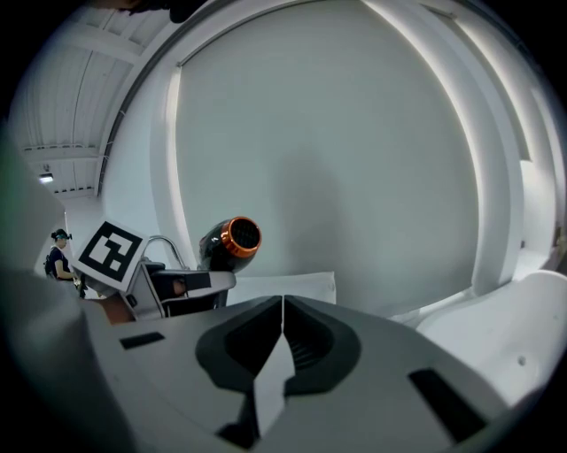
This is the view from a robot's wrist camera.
[request] Please report the distance between the lens and the point at (246, 208).
[reply] around 21.1 in
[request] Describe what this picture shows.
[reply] A wide fisheye view past a gripper shows a black and orange hair dryer, a black-and-white square marker, a large pale grey panel and a person in the background.
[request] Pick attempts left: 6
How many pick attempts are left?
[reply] 6 attempts
[request] what depth is the point at (283, 226) at
[reply] around 19.9 in
[request] What depth does the camera see the point at (184, 159) at?
[reply] around 23.5 in
[request] Along the viewing direction, how far away is the dryer at (229, 240)?
[reply] around 6.1 in
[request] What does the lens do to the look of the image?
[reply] It gives a strongly curved fisheye view with dark corners.
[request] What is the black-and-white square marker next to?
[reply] A black and orange hair dryer
